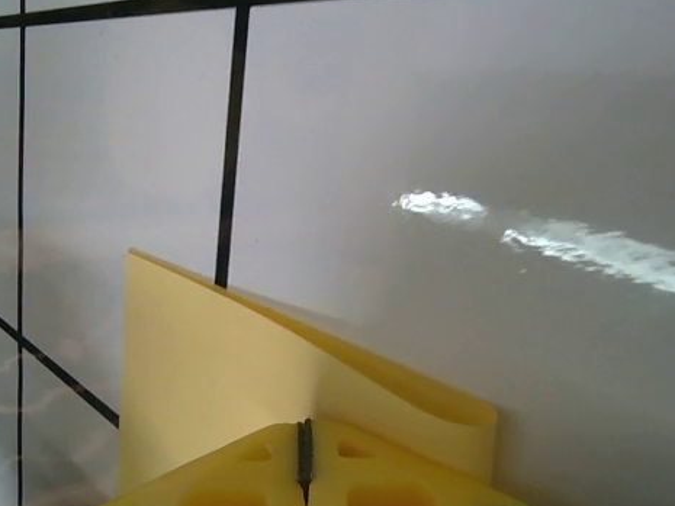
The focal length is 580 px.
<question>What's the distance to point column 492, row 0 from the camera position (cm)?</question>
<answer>7.1 centimetres</answer>
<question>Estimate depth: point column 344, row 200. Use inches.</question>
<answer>3.5 inches</answer>
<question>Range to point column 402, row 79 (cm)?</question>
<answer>8.0 centimetres</answer>
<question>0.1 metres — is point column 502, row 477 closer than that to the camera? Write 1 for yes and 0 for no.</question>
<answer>1</answer>
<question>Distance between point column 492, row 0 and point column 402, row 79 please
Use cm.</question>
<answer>1.5 centimetres</answer>
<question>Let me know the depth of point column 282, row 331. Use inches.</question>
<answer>3.9 inches</answer>
